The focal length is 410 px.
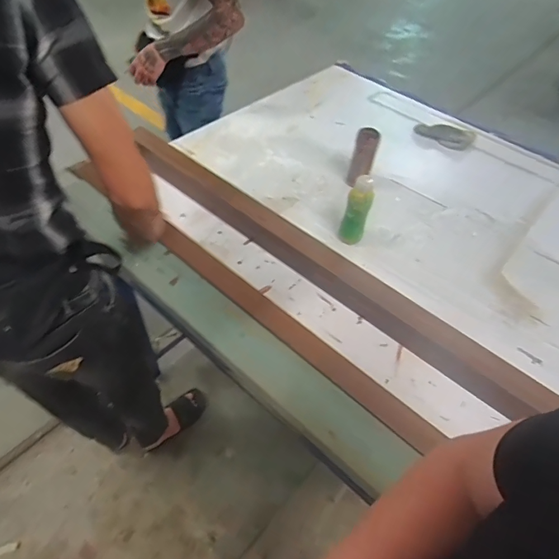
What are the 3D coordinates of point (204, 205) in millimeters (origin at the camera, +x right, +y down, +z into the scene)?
(-190, -186, 1037)

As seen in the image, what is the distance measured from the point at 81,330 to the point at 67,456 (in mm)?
908

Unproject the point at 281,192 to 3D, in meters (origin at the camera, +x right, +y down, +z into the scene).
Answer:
(0.005, -0.240, 1.124)

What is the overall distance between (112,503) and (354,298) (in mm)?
1062

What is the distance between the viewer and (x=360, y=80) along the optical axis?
5.012 feet

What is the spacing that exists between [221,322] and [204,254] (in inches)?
7.49

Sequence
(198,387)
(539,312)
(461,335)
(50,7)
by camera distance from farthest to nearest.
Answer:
(198,387)
(539,312)
(461,335)
(50,7)

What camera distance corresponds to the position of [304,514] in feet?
4.424

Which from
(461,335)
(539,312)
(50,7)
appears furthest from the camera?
(539,312)

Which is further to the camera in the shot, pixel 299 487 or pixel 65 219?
pixel 299 487

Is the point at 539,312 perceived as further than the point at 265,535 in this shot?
No

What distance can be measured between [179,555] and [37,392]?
2.276ft

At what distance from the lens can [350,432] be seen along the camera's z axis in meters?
0.700

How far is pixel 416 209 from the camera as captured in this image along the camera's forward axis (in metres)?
1.117

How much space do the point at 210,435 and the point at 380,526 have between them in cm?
110.8

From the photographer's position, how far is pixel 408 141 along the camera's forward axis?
1346mm

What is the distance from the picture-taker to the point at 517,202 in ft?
3.924

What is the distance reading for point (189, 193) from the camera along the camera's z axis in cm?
105.1

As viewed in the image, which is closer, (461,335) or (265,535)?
(461,335)

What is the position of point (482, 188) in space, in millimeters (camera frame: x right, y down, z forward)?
(611, -273, 1234)

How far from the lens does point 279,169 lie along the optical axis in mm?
1190

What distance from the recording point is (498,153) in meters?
1.284

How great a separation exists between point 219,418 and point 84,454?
47.3cm
